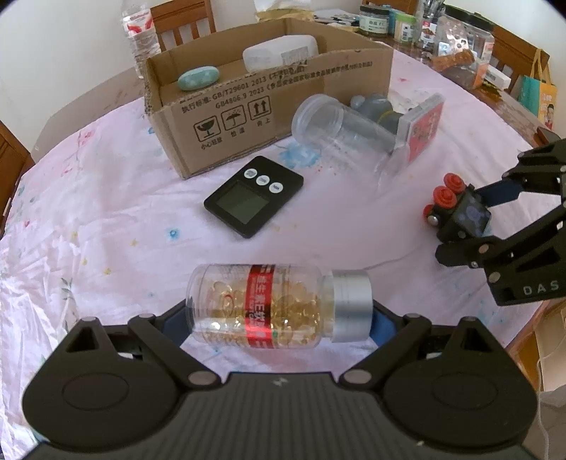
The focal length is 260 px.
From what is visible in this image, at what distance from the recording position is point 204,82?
296mm

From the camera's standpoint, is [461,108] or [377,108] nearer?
[377,108]

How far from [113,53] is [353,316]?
138.4 cm

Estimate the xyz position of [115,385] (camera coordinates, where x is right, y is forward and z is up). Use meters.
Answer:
(-0.041, 0.049, -0.037)

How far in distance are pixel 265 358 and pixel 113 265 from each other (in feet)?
0.46

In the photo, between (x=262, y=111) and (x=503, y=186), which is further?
(x=262, y=111)

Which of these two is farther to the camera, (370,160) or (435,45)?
(435,45)

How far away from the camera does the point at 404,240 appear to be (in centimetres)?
17.6

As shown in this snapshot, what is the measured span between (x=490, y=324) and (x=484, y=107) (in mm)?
347

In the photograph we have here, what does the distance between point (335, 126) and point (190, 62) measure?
0.979ft

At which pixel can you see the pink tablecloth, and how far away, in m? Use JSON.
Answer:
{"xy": [106, 219], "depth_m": 0.208}

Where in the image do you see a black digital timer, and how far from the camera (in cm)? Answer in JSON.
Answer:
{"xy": [253, 196], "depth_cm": 19.9}

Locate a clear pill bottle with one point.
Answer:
(272, 306)

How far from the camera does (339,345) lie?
143 millimetres

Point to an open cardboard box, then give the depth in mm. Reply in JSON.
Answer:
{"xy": [269, 103], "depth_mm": 204}

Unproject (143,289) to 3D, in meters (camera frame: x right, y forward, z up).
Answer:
(-0.100, 0.171, -0.038)

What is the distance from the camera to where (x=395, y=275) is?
0.16 meters

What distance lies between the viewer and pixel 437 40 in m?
0.31

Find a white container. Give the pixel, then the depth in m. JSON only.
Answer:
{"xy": [279, 53], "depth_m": 0.258}

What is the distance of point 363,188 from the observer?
204 millimetres

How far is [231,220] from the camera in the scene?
0.622ft

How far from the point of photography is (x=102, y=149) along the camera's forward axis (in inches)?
10.92
